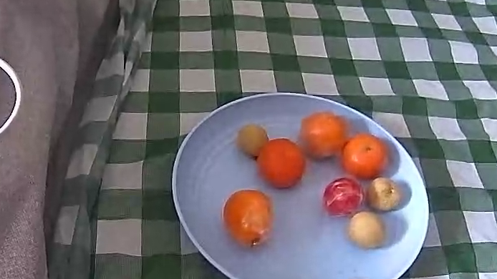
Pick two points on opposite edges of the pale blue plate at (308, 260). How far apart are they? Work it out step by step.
True size ≈ 19.4 cm
Edge pixels: (176, 159), (425, 238)
Size in the image = √((425 - 176)² + (238 - 159)²) = 261 px
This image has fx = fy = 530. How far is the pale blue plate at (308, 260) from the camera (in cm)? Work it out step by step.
Depth = focal length · true size / size in the image = 530 · 19.4 / 261 = 39.4 cm
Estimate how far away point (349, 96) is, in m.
0.473
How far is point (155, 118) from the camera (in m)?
0.455
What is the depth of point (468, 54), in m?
0.512
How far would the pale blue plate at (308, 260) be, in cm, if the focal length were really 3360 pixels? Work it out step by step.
Depth = focal length · true size / size in the image = 3360 · 19.4 / 261 = 249.7 cm
